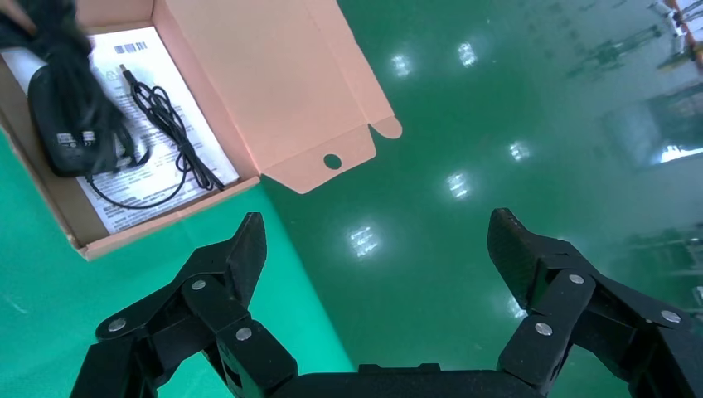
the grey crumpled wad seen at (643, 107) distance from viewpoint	grey crumpled wad not found
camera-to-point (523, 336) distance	7.9 centimetres
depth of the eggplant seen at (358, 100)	no eggplant visible
